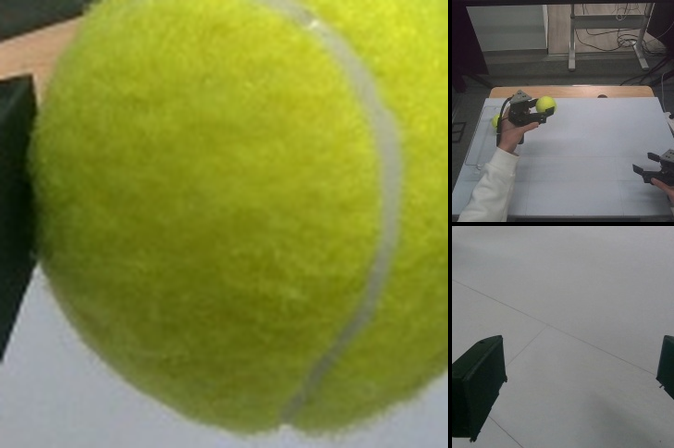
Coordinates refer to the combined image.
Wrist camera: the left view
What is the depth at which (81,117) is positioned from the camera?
92 mm

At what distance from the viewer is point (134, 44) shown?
0.285 ft

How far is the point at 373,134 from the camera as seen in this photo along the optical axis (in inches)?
3.18

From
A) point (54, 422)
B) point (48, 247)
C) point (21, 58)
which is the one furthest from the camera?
point (21, 58)

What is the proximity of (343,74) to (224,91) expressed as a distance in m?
0.014

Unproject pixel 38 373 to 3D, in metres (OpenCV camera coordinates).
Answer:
(-0.071, 0.057, 0.279)

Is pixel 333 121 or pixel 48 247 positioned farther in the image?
pixel 48 247

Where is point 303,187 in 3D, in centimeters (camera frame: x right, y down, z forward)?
(0.9, -0.4, 8.1)

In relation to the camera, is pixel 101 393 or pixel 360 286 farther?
pixel 101 393

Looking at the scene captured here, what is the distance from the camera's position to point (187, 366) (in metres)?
0.093

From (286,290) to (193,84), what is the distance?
0.026 m

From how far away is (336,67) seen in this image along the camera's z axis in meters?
0.080

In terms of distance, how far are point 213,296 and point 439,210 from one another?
2.8 cm

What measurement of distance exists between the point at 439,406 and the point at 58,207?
23.6cm

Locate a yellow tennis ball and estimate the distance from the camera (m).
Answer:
[280,190], 0.081 m

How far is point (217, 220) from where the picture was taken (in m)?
0.083

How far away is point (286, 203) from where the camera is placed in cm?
8.1

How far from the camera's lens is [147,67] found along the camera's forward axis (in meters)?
0.085
